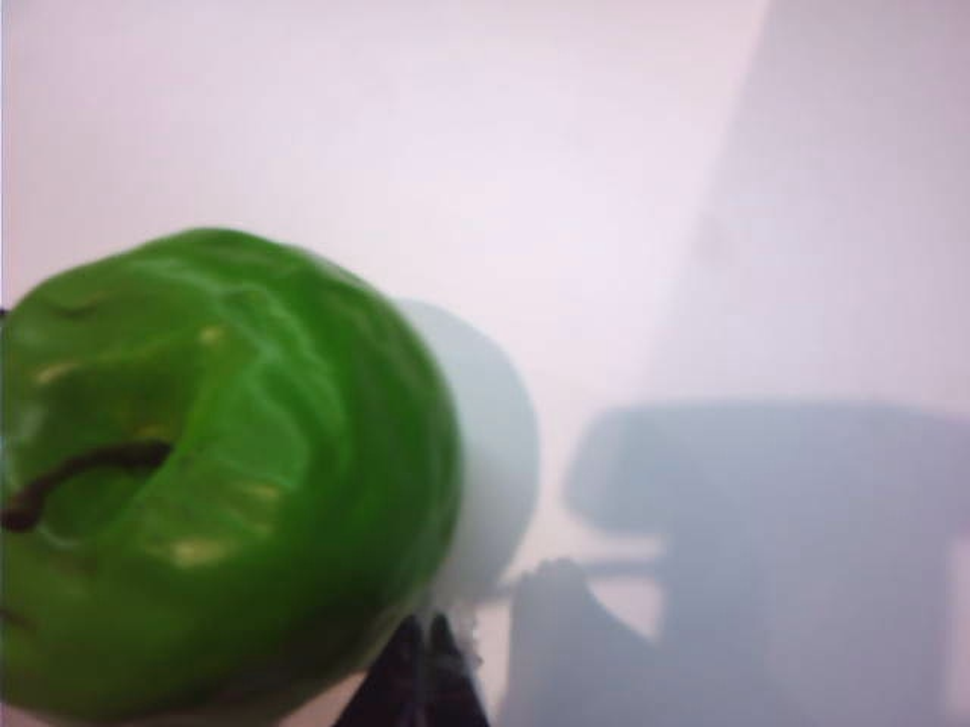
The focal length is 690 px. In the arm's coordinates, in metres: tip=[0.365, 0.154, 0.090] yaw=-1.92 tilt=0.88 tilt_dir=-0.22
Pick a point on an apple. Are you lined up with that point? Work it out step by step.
Apple: at (214, 486)
Where the gripper would land, going straight down: (490, 617)
Error right in the picture ≈ -0.023 m
Error up in the picture ≈ 0.016 m
Picture right, in the arm's axes = (cos(yaw), sin(yaw)) = (cos(-1.92), sin(-1.92)) = (-0.342, -0.940)
Picture up, in the arm's axes = (-sin(yaw), cos(yaw)) = (0.940, -0.342)
Move = error right × picture right + error up × picture up = -0.023 × (-0.342, -0.940) + 0.016 × (0.940, -0.342) = (0.023, 0.016) m
Target = tip + move = (0.365, 0.154) + (0.023, 0.016) = (0.388, 0.170) m
Distance to move = √(0.023² + 0.016²) = 0.028 m
Lined up (within 0.02 m)? 0.028 ≥ 0.02, so no
